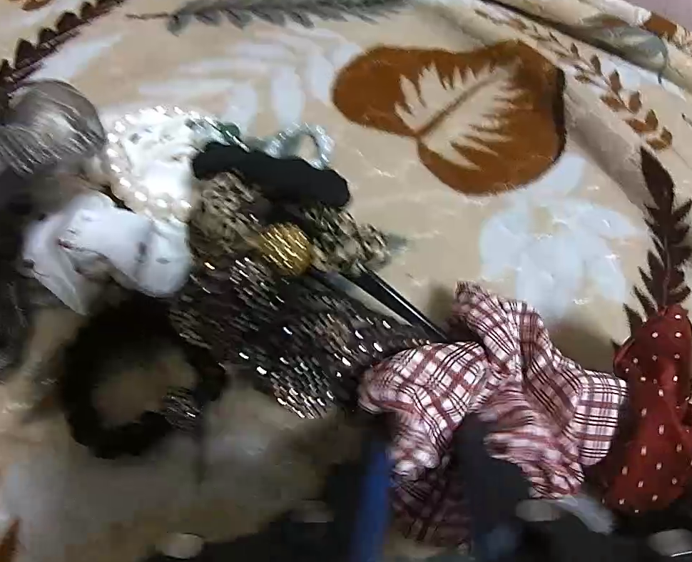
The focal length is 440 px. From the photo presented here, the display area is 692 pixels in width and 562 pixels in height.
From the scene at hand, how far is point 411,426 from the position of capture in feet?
0.335

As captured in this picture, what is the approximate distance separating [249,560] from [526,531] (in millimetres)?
50

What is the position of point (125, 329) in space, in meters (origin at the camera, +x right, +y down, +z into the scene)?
(-0.075, 0.014, 0.134)

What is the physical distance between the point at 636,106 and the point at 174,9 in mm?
334

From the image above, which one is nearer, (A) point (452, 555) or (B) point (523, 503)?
(B) point (523, 503)

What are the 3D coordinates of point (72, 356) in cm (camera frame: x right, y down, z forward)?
(-9.4, 2.3, 12.6)

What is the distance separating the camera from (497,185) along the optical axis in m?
0.192

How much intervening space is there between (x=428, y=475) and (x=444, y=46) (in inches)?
9.85

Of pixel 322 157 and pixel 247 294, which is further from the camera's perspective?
pixel 322 157

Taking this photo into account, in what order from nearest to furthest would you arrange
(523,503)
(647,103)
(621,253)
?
1. (523,503)
2. (621,253)
3. (647,103)

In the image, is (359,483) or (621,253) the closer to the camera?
(359,483)

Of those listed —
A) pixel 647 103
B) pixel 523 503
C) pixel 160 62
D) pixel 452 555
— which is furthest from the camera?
pixel 647 103

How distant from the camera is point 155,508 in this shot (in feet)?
0.369

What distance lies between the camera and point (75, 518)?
0.347 feet

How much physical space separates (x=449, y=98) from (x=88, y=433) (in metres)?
0.224

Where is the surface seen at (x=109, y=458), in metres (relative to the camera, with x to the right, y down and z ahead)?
(-0.078, 0.053, 0.117)

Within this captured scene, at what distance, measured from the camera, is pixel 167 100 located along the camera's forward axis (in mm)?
192

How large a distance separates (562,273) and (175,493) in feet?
0.566

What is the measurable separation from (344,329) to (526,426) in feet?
0.180

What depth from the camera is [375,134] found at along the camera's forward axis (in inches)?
7.76

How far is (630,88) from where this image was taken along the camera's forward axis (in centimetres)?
27.4

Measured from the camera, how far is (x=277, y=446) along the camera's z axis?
127 mm

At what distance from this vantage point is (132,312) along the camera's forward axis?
0.135 m
